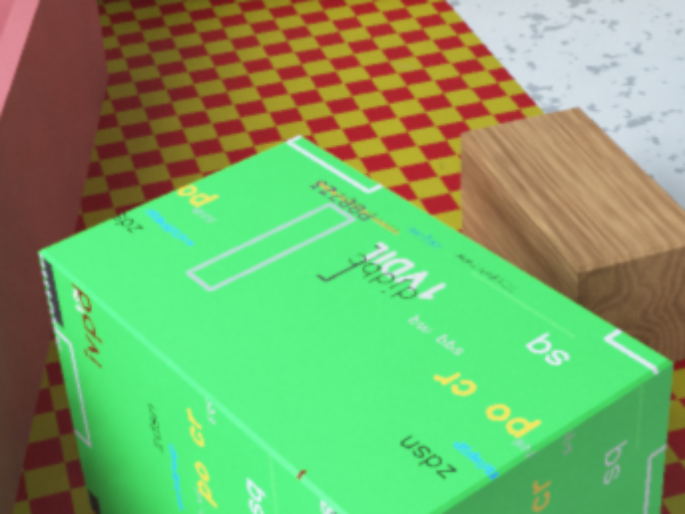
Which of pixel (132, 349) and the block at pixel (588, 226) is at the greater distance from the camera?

block at pixel (588, 226)

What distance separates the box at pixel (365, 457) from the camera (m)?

0.252

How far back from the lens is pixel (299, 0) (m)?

0.581

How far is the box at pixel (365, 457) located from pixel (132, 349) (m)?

0.060

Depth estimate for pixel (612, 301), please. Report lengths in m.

0.366

